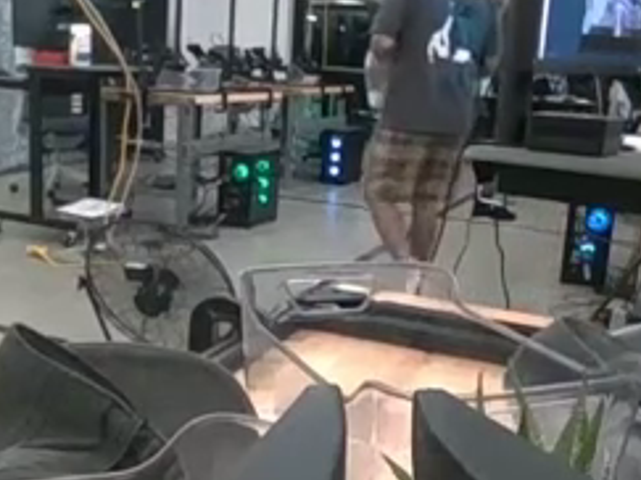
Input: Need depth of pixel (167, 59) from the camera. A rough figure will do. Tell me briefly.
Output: The camera is 535 centimeters from pixel (167, 59).
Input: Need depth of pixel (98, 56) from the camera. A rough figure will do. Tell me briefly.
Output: The camera is 482 centimeters from pixel (98, 56).
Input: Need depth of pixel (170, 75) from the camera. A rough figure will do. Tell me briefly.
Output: The camera is 538 centimeters from pixel (170, 75).
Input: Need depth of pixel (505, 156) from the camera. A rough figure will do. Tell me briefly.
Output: The camera is 126 centimeters from pixel (505, 156).
